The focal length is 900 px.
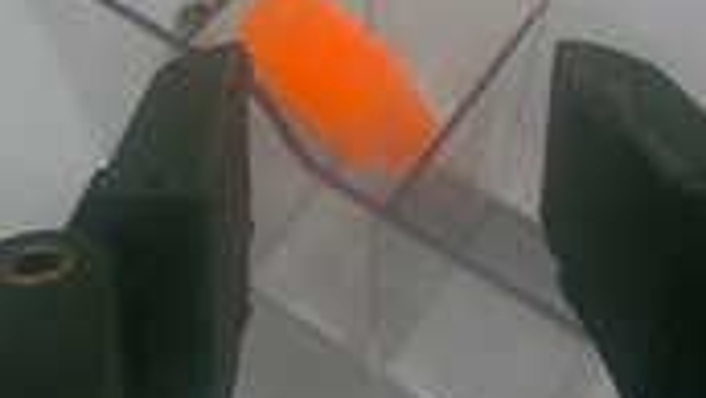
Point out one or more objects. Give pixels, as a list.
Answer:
- clear plastic organizer (699, 2)
- orange block (338, 71)

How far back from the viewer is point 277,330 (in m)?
0.225

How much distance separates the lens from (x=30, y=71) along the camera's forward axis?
264 millimetres

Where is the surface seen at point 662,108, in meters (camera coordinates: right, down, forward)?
(0.030, -0.009, 0.088)

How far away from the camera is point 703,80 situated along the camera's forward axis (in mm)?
160

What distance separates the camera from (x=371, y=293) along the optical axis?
0.178 meters

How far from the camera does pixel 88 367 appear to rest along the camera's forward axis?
0.201ft

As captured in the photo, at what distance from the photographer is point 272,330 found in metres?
0.225

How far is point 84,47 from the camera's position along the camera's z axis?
0.166 metres

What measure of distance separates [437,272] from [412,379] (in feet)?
0.250

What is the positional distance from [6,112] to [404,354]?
13.7 cm

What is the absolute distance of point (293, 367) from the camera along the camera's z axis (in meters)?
0.221

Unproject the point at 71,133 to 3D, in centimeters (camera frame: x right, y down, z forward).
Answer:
(-8.1, -1.9, 25.3)
